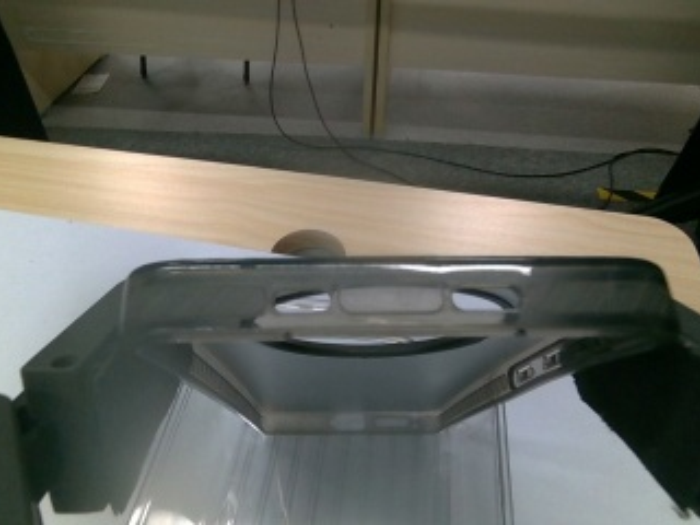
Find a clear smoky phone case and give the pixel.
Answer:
(394, 296)

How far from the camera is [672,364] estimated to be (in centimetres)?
7.4

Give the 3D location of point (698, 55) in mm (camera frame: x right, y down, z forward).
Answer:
(885, -525, 1233)

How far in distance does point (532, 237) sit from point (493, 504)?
18.7cm

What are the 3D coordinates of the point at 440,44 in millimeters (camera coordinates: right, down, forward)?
(244, -589, 1289)

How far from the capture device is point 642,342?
0.07m

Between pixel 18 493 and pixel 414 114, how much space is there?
5.573 ft

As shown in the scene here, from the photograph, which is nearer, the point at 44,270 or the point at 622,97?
the point at 44,270

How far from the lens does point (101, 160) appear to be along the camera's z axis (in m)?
0.38

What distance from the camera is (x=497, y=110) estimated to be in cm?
166.0

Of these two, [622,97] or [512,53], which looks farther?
[622,97]

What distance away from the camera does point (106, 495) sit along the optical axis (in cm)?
7.1

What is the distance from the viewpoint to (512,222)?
33.6 cm

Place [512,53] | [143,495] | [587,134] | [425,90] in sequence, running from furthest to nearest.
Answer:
[425,90], [587,134], [512,53], [143,495]

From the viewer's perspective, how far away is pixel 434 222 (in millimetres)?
334

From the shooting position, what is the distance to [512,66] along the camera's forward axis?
131.1 centimetres

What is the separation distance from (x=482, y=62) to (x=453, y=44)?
3.71 inches
